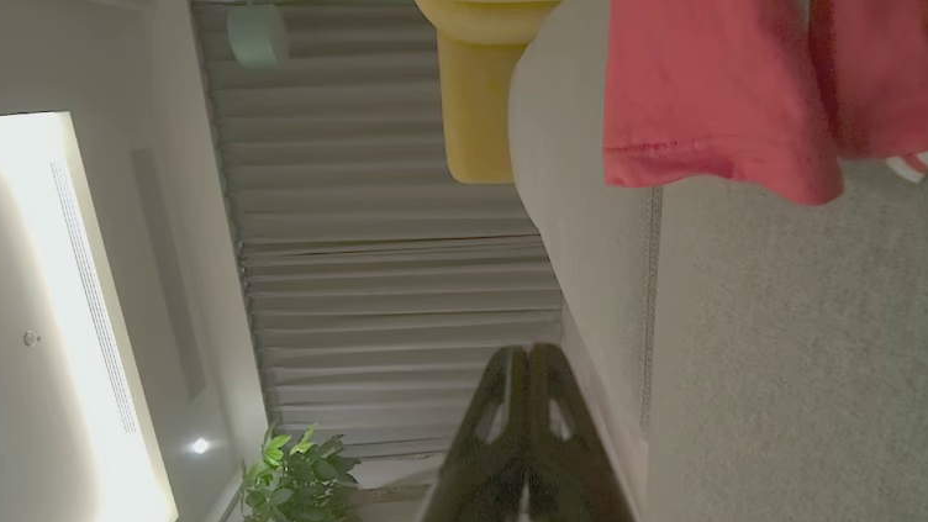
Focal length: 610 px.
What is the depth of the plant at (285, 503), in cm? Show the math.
Physical size ≈ 60.8 cm
Edges: (242, 508), (350, 498)
Size in the image = sqrt((350 - 242)^2 + (508 - 498)^2) = 108 px
Depth = focal length * physical size / size in the image = 610 * 60.8 / 108 = 343.4 cm
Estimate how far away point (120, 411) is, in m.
3.191
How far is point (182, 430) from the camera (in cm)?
370.4
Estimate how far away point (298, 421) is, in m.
4.276
